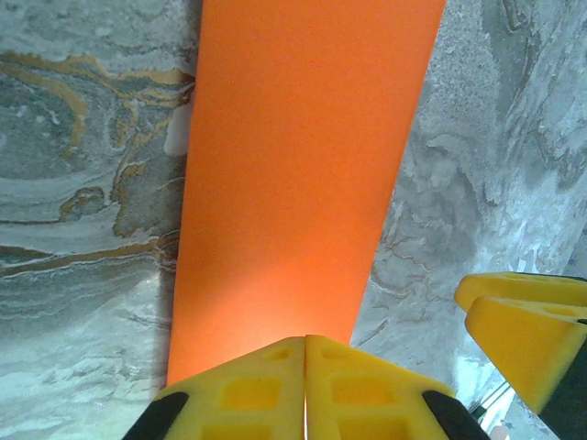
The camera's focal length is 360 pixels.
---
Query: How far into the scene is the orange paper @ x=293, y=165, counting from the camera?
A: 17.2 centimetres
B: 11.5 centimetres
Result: B
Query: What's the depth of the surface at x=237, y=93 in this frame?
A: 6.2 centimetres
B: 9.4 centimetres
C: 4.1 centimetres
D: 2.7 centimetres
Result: B
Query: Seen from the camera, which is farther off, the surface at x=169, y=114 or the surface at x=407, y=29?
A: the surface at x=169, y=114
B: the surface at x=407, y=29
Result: B
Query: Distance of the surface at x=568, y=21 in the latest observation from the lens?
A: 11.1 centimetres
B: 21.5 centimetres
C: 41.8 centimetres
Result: B
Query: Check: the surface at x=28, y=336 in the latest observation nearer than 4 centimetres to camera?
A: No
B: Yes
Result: A
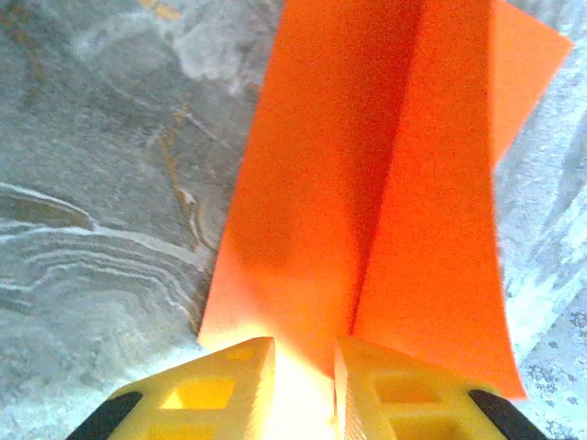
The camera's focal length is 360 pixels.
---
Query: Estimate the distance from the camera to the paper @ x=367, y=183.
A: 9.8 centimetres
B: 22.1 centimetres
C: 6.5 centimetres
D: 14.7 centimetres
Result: A
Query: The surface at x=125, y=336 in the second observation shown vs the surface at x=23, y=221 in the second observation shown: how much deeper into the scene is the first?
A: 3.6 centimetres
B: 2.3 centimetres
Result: B
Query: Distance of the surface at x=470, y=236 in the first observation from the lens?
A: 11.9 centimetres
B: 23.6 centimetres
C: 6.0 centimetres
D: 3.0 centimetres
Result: B
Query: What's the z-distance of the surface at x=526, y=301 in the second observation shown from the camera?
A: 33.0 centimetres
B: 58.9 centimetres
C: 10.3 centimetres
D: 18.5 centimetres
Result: A
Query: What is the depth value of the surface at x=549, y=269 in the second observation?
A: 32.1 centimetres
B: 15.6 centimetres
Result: A
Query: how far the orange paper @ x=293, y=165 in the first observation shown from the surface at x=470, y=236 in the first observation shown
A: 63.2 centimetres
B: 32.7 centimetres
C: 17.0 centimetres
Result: C
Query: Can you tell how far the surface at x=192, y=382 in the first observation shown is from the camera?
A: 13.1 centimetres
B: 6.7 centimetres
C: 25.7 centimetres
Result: B
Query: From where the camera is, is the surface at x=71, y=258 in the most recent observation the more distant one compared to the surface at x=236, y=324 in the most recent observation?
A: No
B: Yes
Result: A
